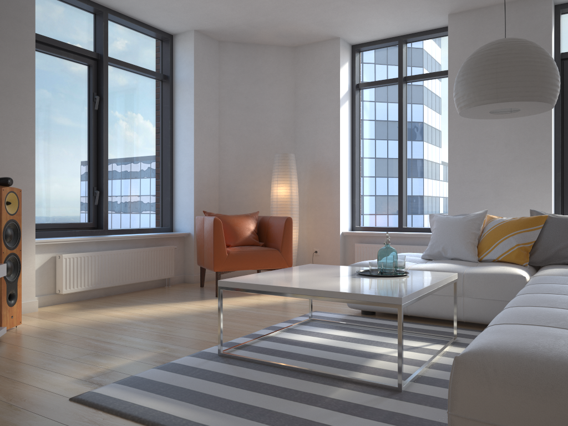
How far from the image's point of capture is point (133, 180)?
5.64 metres

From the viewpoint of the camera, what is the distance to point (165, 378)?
244cm

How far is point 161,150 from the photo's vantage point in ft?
19.7

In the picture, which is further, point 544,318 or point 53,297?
point 53,297

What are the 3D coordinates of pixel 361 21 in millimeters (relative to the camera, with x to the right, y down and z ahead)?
(874, -2165, 5556)

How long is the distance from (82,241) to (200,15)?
2.73m

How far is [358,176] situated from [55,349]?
4.34 meters

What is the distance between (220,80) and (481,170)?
3287mm

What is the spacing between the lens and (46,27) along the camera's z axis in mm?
4739

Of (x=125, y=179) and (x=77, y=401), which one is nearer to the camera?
(x=77, y=401)

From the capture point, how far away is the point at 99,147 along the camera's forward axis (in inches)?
204

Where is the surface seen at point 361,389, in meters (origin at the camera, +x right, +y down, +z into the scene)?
(0.36, 0.82, 2.30)

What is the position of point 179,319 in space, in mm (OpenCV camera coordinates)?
(-821, 834, 3862)

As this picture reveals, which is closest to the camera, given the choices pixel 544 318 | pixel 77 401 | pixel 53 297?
pixel 544 318

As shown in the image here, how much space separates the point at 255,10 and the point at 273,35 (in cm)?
78

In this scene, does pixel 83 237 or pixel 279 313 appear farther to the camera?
pixel 83 237

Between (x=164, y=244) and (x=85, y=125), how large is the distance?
60.7 inches

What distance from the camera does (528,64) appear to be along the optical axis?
2748mm

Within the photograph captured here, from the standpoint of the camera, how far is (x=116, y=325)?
11.9 feet

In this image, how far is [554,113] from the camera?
5111mm

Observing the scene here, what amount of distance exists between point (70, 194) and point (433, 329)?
3.67m

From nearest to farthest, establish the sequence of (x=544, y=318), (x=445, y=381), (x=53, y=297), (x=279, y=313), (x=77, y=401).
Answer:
1. (x=544, y=318)
2. (x=77, y=401)
3. (x=445, y=381)
4. (x=279, y=313)
5. (x=53, y=297)

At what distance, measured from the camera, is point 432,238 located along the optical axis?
171 inches
